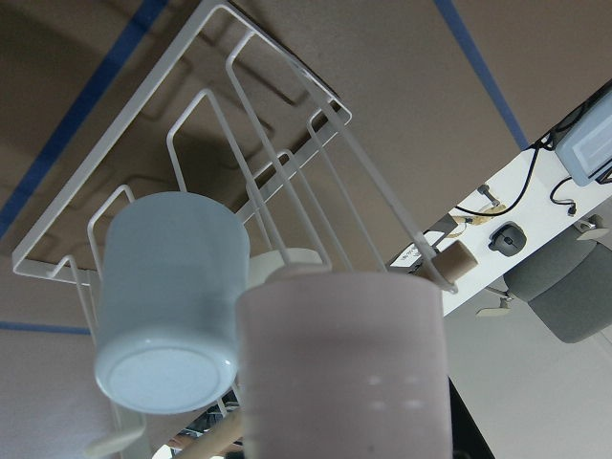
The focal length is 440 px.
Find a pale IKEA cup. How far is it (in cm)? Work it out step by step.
Location: (177, 248)
Endpoints: (159, 413), (183, 193)
Apparent size = sqrt((183 - 159)**2 + (413 - 193)**2) = 221 px
True size ~ 10.1 cm
Depth = focal length * true size / apparent size = 440 * 10.1 / 221 = 20.1 cm
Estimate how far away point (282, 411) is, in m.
0.112
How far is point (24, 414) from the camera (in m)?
0.474
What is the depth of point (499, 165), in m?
0.494
